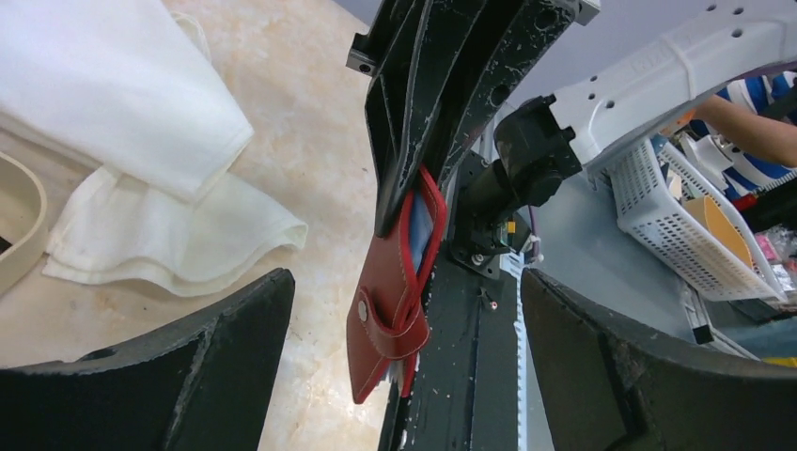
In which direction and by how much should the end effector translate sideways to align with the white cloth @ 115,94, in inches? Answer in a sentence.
Centering the tool tip on the white cloth @ 115,94 calls for a sideways translation of 8.3 in left.

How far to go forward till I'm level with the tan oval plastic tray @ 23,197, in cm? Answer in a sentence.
The axial distance from the jaws to the tan oval plastic tray @ 23,197 is 8.3 cm.

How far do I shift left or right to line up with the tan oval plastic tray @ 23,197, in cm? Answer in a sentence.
With respect to the gripper tips, the lateral displacement of the tan oval plastic tray @ 23,197 is 22.5 cm left.

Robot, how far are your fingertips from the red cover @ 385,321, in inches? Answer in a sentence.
The separation between the fingertips and the red cover @ 385,321 measures 1.4 in.

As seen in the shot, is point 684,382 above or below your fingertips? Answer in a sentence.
Point 684,382 appears below the fingertips in the shot.

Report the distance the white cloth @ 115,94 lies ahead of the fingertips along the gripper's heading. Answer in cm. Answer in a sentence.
The fingertips would come level with the white cloth @ 115,94 after a forward move of 17.7 cm.

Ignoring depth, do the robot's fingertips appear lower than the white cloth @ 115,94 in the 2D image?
Yes.

